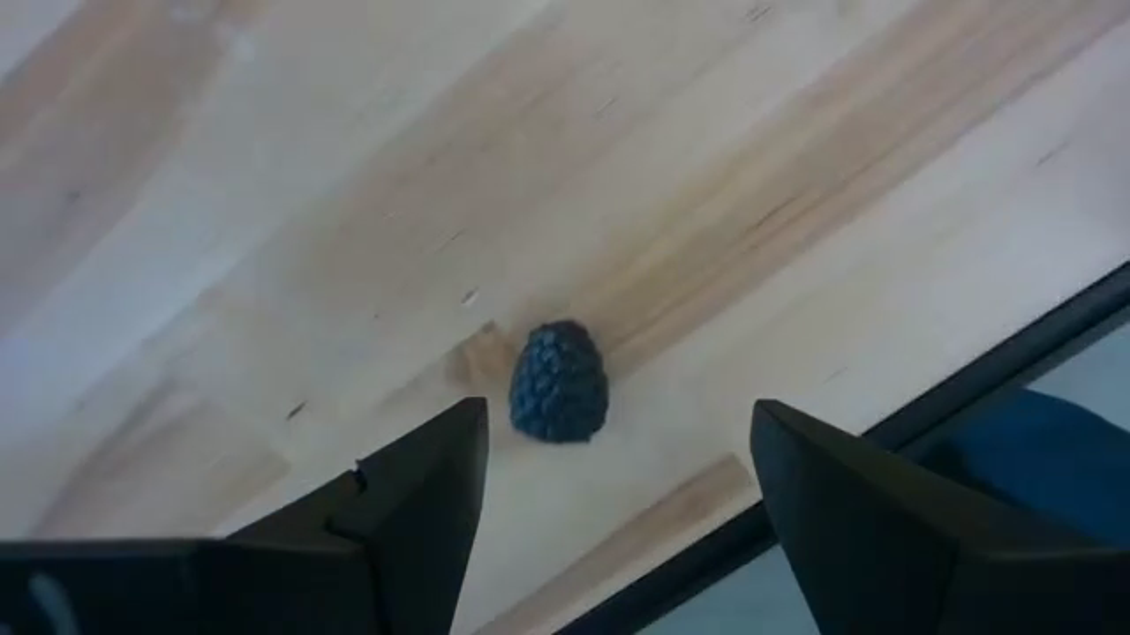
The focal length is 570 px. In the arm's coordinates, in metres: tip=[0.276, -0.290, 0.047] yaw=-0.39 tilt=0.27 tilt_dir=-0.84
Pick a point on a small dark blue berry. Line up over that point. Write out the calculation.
Small dark blue berry: pixel (558, 381)
Going straight down, the gripper lands at: (597, 377)
Offset right in the picture ≈ -0.009 m
Offset up in the picture ≈ 0.001 m
Picture right, in the arm's axes = (cos(yaw), sin(yaw)) = (cos(-0.39), sin(-0.39)) = (0.925, -0.380)
Picture up, in the arm's axes = (-sin(yaw), cos(yaw)) = (0.380, 0.925)
Move = offset right × picture right + offset up × picture up = -0.009 × (0.925, -0.380) + 0.001 × (0.380, 0.925) = (-0.008, 0.004) m
New position = tip + move = (0.276, -0.290) + (-0.008, 0.004) = (0.268, -0.286) m
Distance to move = √((-0.008)² + 0.004²) = 0.009 m
Lined up before moving (within 0.02 m)? 0.009 < 0.02, so yes
